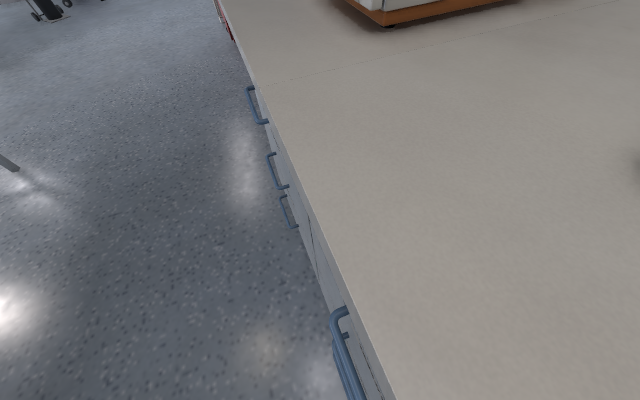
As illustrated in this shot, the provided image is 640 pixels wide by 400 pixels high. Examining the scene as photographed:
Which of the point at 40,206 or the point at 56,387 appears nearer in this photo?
the point at 56,387

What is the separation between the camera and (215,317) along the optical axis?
3.233 ft

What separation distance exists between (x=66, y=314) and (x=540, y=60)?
1.63m

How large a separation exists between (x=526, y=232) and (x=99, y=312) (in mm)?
1426

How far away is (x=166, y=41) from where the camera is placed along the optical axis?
2677 mm

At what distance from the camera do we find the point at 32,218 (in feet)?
4.37

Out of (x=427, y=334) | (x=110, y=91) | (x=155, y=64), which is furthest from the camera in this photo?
(x=155, y=64)

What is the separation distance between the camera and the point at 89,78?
226.0cm

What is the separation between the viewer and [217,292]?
104.4 centimetres

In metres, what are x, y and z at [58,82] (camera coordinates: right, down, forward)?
(-2.381, -1.070, 2.246)

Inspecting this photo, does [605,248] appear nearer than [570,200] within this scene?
Yes

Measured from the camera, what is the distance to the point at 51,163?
159.0cm

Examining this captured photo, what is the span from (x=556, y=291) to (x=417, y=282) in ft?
0.25

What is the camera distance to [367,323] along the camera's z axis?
0.439 feet

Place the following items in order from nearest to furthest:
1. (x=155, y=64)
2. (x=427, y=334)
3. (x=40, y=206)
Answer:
1. (x=427, y=334)
2. (x=40, y=206)
3. (x=155, y=64)

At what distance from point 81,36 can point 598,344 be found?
14.803 feet

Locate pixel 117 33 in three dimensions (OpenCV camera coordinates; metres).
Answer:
(-2.378, -1.955, 2.897)

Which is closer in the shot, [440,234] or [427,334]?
[427,334]

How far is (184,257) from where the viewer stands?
1.15 m

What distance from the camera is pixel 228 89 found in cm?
201.7

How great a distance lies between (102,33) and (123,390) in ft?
12.62

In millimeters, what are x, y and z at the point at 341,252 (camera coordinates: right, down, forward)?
(14, 34, 159)

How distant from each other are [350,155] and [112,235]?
150.0 cm
